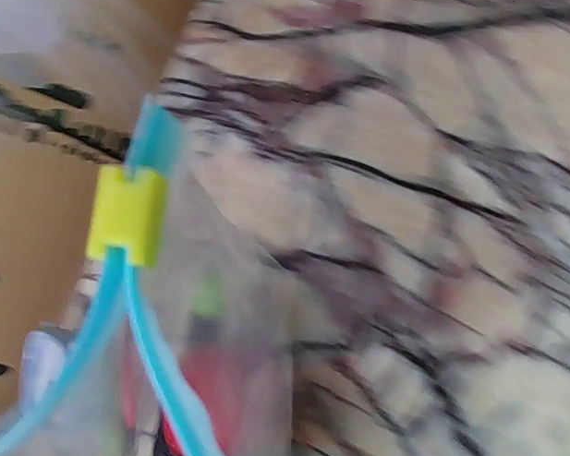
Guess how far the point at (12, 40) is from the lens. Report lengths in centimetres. 50.5 cm
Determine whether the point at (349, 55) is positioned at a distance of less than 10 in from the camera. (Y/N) N
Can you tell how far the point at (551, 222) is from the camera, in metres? 0.300 m
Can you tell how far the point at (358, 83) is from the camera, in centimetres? 40.6 cm
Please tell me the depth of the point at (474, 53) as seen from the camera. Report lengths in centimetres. 35.4 cm
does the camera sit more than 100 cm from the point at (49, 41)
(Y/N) N
